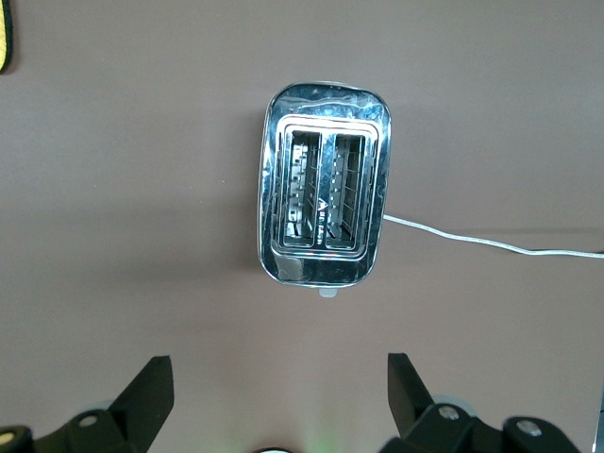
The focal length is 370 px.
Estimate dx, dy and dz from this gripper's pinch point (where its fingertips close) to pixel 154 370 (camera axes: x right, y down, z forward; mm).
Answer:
(-49, -3, -19)

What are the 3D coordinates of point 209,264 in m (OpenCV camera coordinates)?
(-0.162, 0.063, 0.627)

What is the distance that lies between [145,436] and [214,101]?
0.533 m

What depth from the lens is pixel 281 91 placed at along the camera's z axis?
0.415m

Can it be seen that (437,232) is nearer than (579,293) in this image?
Yes

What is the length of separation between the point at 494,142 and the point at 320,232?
0.376 m

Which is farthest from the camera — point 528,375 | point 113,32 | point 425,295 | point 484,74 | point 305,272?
point 528,375

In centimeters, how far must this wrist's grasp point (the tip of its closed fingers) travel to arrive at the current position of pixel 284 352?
53.2

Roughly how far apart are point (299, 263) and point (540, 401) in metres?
0.630

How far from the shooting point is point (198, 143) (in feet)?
1.928

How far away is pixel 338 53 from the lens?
22.60 inches

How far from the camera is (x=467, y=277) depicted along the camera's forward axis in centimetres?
66.1

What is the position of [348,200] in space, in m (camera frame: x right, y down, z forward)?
(0.058, -0.036, 0.477)

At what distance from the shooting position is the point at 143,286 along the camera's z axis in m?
0.627

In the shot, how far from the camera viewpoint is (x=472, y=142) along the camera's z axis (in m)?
0.614

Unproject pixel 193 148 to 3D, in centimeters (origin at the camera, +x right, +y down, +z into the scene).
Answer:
(-17.8, -12.8, 58.9)

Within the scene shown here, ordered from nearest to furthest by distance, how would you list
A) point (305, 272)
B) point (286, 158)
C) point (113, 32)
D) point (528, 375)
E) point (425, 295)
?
point (286, 158)
point (305, 272)
point (113, 32)
point (425, 295)
point (528, 375)

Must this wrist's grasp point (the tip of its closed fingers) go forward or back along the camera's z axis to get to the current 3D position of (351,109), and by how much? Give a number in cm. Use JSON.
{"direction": "forward", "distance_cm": 25.6}

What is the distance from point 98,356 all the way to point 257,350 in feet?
0.925

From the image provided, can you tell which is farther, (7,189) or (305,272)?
(7,189)

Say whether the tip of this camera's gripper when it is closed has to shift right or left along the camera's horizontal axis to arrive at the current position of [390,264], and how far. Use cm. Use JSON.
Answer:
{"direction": "right", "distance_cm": 16.3}

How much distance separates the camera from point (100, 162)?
583mm

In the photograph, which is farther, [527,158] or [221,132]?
[527,158]

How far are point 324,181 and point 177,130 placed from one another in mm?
287

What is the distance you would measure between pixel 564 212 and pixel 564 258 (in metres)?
0.085

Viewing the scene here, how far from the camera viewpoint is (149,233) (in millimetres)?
610

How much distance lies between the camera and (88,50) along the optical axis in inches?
21.69
